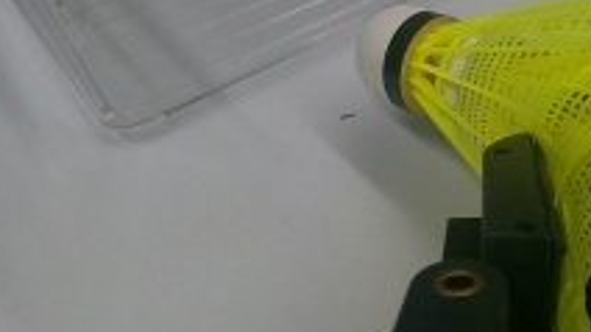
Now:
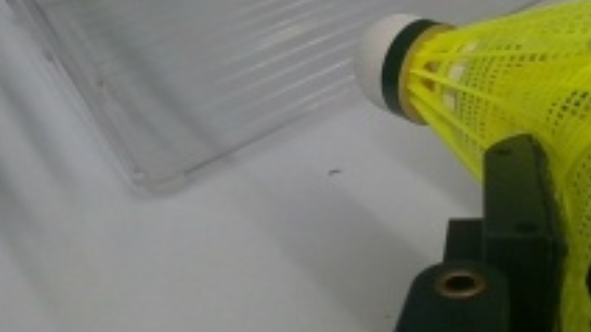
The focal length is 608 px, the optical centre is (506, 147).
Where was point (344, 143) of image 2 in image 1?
[358, 82]
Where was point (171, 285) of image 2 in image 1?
[147, 254]
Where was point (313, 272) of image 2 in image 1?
[321, 240]
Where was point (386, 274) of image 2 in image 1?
[410, 246]
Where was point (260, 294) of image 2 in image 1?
[256, 267]
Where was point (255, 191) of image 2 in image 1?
[250, 137]
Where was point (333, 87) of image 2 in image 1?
[344, 14]
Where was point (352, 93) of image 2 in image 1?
[367, 22]
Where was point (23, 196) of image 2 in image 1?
out of view
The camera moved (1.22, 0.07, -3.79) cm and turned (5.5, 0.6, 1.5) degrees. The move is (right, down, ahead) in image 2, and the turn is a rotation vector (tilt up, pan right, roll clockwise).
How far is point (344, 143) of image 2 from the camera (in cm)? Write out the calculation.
Match in image 1: (358, 82)
Lens distortion: small
With the camera's turn undone = (358, 82) rotated by (-5.5, -0.6, -1.5) degrees = (351, 144)
Disparity in x = 351 - 344 = 7 px, too small to triangulate
Estimated depth ≈ 22.3 cm
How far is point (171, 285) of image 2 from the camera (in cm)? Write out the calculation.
Match in image 1: (147, 254)
Lens distortion: small
With the camera's turn undone = (147, 254) rotated by (-5.5, -0.6, -1.5) degrees = (134, 326)
Disparity in y = 326 - 285 = 41 px
Pixels from centre = 326 - 147 = 179 px
Depth = (focal length * move down - pixels from centre * move ahead) / disparity = (608 * 0.07 - 179 * (-3.79)) / 41 = (42.56 - (-678.41)) / 41 = 720.97 / 41 = 17.6 cm
